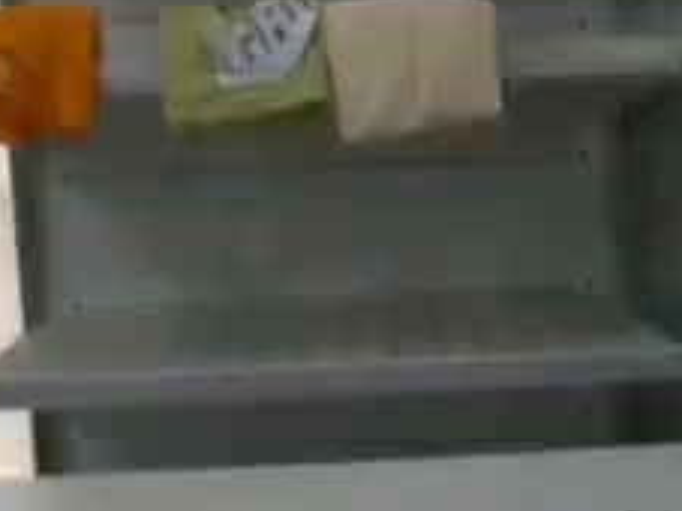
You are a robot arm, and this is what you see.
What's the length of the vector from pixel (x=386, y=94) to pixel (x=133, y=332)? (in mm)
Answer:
518
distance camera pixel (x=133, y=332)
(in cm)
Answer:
140.9
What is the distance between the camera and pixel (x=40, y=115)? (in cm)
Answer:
115.8
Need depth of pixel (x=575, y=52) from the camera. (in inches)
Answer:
45.7
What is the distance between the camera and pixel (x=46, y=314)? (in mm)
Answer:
1582
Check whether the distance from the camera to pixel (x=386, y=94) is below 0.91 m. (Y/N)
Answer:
N
